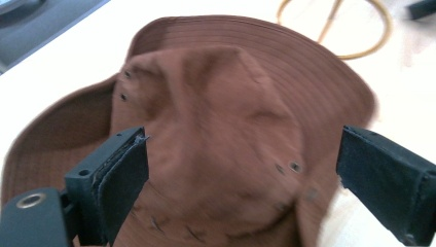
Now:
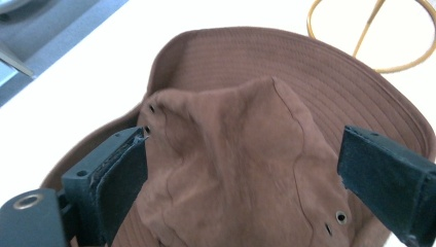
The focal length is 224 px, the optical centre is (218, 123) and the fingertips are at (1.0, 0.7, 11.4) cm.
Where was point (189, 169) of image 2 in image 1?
[158, 122]
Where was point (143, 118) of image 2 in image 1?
[119, 85]
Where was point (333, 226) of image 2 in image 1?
[287, 171]
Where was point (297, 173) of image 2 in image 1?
[256, 127]
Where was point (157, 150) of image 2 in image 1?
[132, 116]
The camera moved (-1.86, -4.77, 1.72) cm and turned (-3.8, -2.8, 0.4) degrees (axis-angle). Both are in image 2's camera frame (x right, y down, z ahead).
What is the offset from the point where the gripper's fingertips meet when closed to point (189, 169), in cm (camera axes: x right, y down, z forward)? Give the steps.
In image 1: (158, 122)
Lens distortion: small
With the camera's turn undone = (158, 122) rotated by (3.8, 2.8, -0.4) degrees = (169, 108)
Shift in y = 108 − 169 = -61 px
Pixels from centre = 108 − 123 = -15 px
Depth = (focal length × move down − pixels from centre × move ahead) / shift = (224 × (-4.77) − (-15) × 1.72) / (-61) = (-1068.48 − (-25.8)) / (-61) = -1042.68 / (-61) = 17.1 cm
Right of the camera = (x − centre x) × depth / focal length = (189 − 218) × 17.1 / 224 = -2.2 cm
Down from the camera = (y − centre y) × depth / focal length = (169 − 123) × 17.1 / 224 = 3.5 cm
Offset = (right, down, depth) − fingertips = (-2.2, 3.5, 17.1) − (1.0, 0.7, 11.4) = (-3.2, 2.8, 5.7) cm
Is that point where the fingertips would close? no
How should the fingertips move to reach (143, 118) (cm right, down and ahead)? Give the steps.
In image 1: (119, 85)
Lens distortion: small
With the camera's turn undone = (119, 85) rotated by (3.8, 2.8, -0.4) degrees = (130, 71)
Shift in y = 71 − 118 = -47 px
Pixels from centre = 71 − 123 = -52 px
Depth = (focal length × move down − pixels from centre × move ahead) / shift = (224 × (-4.77) − (-52) × 1.72) / (-47) = (-1068.48 − (-89.44)) / (-47) = -979.04 / (-47) = 20.8 cm
Right of the camera = (x − centre x) × depth / focal length = (143 − 218) × 20.8 / 224 = -7.0 cm
Down from the camera = (y − centre y) × depth / focal length = (118 − 123) × 20.8 / 224 = -0.5 cm
Offset = (right, down, depth) − fingertips = (-7.0, -0.5, 20.8) − (1.0, 0.7, 11.4) = (-8.0, -1.2, 9.4) cm
Is that point where the fingertips would close? no
